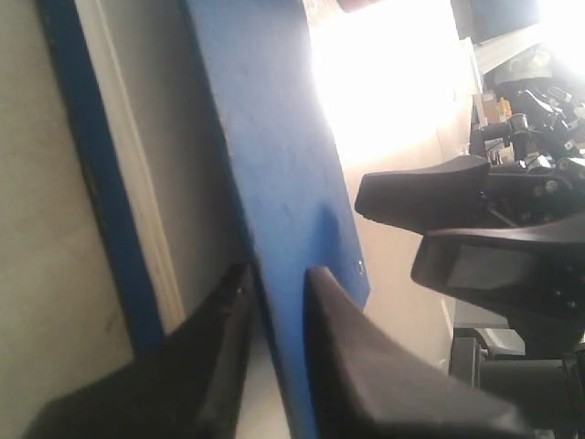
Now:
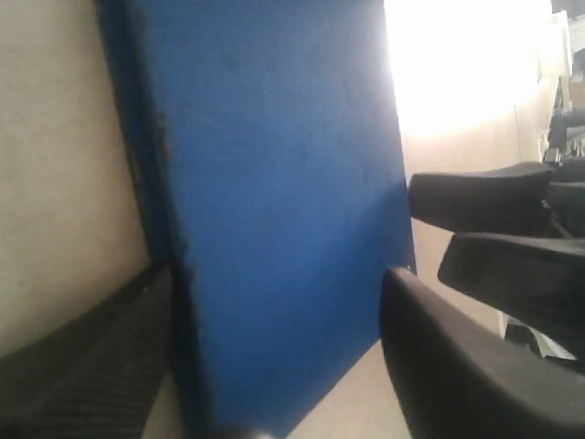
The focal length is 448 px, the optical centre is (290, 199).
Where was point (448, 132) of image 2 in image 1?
[380, 147]
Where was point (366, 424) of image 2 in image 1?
hidden
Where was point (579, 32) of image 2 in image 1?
[486, 56]
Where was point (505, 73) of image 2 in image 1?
[423, 94]
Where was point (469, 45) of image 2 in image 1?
[389, 70]
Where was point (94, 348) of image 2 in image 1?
on the gripper
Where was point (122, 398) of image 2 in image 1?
on the gripper
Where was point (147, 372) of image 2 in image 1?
on the gripper
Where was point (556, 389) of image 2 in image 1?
on the gripper
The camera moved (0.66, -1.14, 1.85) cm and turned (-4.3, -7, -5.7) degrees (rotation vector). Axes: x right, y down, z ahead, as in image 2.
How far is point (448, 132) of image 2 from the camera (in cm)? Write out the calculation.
Same point in image 1: (380, 147)
Lens distortion: small
Corrected for the turn = (380, 147) rotated by (4.3, 7, 5.7) degrees = (447, 123)
Parallax in y = 123 - 132 = -9 px, too small to triangulate
Depth by eye ≈ 38.7 cm
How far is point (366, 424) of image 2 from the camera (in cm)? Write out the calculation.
Same point in image 1: hidden, so can't triangulate
Depth by eye ≈ 22.2 cm
